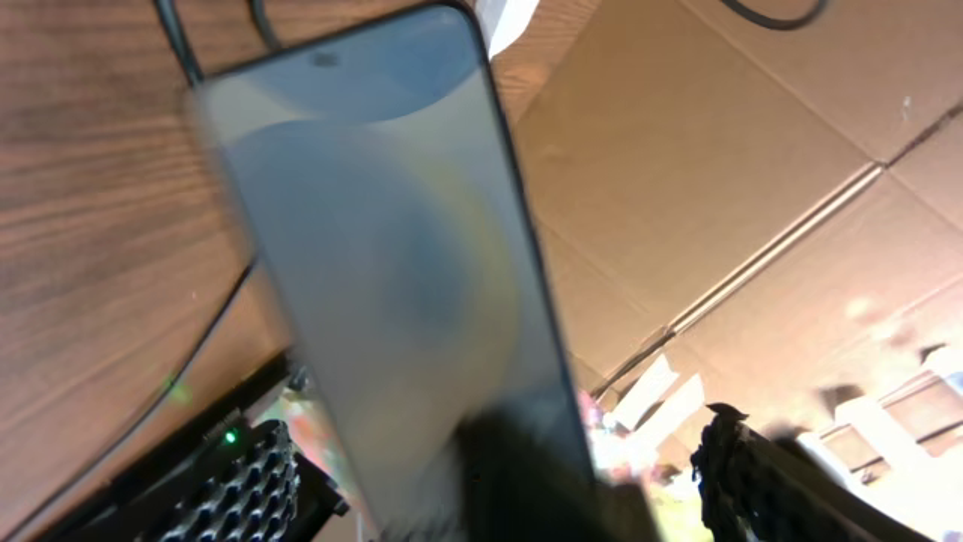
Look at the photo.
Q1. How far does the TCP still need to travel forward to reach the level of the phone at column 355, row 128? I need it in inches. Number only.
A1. 2.1

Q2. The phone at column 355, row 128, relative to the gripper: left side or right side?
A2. left

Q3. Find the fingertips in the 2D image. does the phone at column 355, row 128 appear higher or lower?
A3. higher

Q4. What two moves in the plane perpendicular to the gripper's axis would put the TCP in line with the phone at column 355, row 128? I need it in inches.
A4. left 1.2, up 2.0

